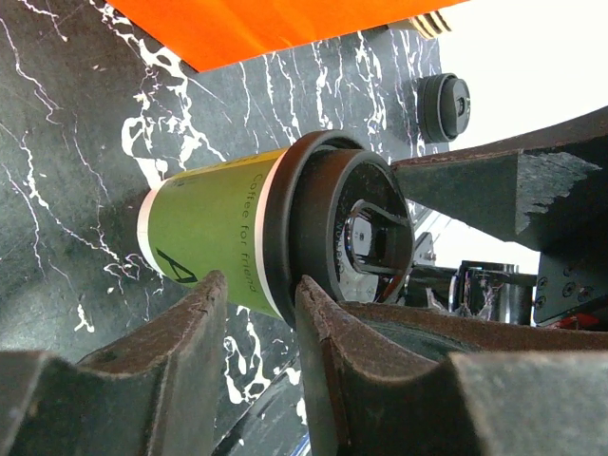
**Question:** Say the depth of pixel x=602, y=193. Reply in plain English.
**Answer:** It's roughly 6.4 inches from the lens.

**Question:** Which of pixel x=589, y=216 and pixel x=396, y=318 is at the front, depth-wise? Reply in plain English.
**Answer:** Pixel x=396, y=318 is closest.

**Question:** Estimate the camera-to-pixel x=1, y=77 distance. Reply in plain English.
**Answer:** 6.3 inches or so.

